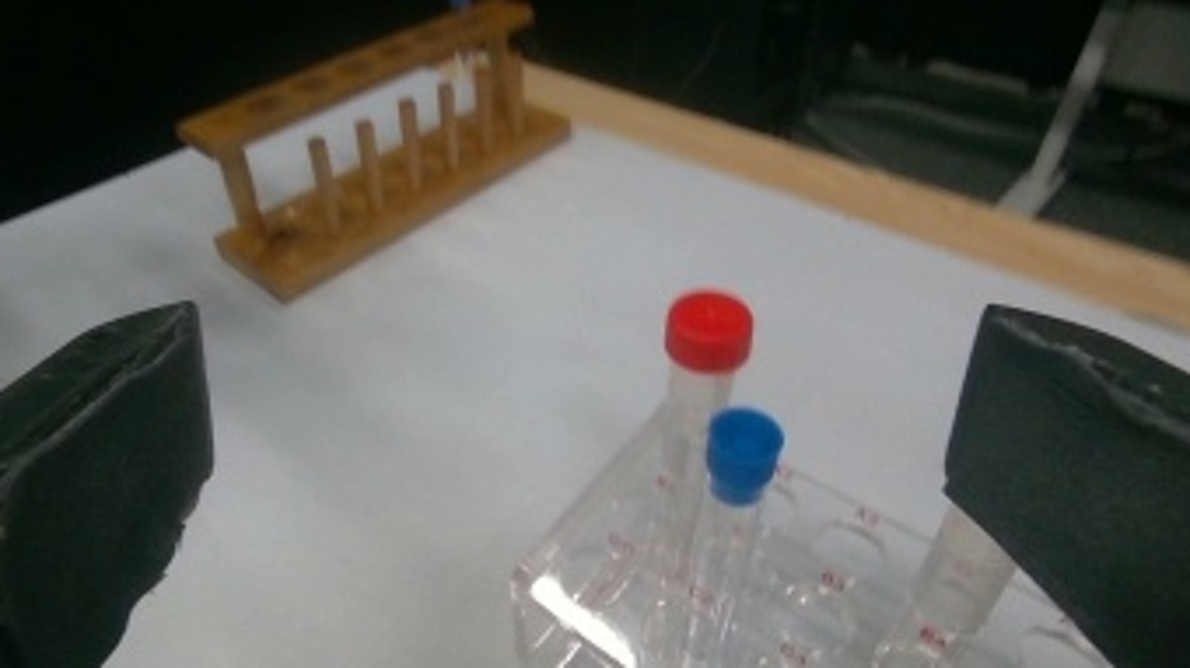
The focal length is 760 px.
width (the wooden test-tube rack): 10.6cm
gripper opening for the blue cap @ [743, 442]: 1.5cm
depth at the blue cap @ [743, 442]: 16.9cm
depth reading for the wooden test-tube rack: 41.9cm
